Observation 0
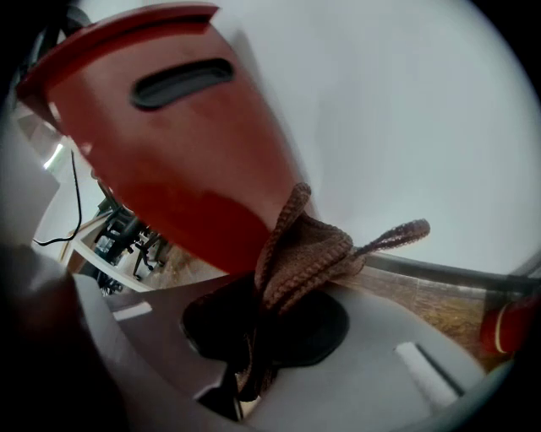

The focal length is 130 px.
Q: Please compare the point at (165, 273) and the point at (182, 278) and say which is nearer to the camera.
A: the point at (182, 278)
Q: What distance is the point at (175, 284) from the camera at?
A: 59.8 centimetres
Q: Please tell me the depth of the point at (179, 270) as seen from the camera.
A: 66.2 centimetres
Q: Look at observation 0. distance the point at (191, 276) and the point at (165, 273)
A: 37.1 centimetres
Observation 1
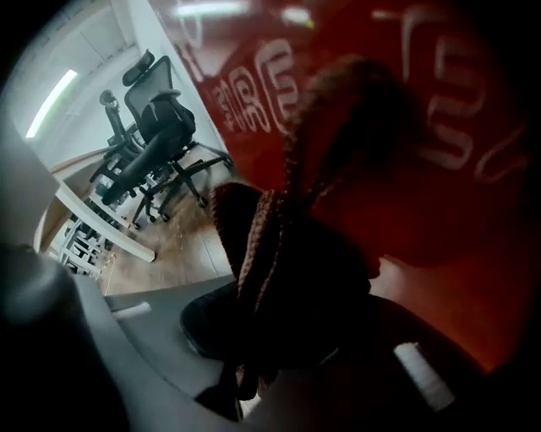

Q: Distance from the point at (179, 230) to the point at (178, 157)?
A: 45.8 centimetres
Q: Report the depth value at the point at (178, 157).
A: 65.8 centimetres
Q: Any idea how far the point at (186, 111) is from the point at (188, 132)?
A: 13.3 centimetres
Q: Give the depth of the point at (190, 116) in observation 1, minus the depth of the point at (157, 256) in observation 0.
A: -23.7 centimetres
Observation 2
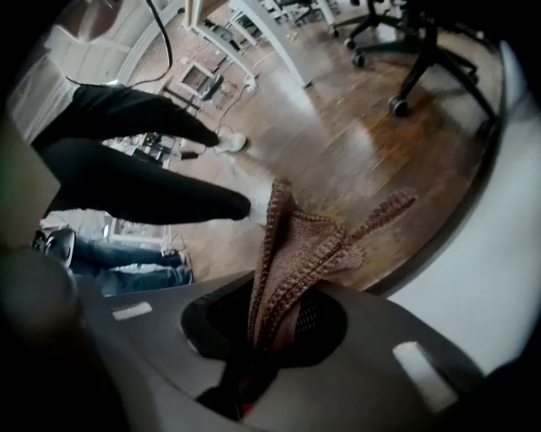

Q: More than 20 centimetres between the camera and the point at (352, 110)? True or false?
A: true
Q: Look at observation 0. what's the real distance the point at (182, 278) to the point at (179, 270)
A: 8.1 centimetres
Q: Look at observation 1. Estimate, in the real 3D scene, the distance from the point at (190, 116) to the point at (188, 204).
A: 52.1 centimetres
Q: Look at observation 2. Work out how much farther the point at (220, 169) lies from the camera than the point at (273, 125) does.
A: 20.4 centimetres
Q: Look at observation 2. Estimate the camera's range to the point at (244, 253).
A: 51.8 centimetres
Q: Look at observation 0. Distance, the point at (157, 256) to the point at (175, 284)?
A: 38.0 centimetres
